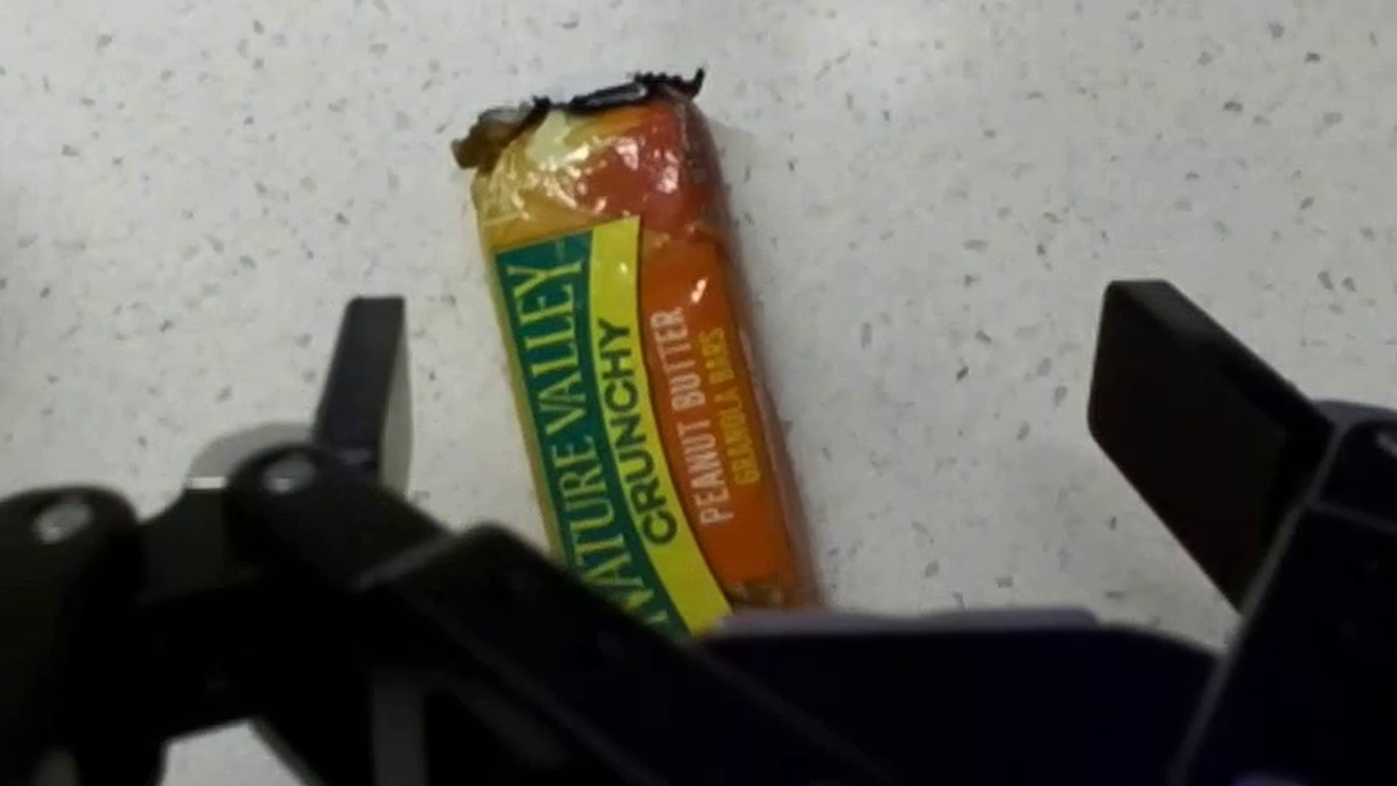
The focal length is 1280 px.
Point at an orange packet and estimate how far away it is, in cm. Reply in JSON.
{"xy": [597, 195], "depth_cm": 20.9}
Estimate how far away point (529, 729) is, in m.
0.082
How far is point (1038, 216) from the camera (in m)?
0.228
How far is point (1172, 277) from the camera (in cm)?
22.6
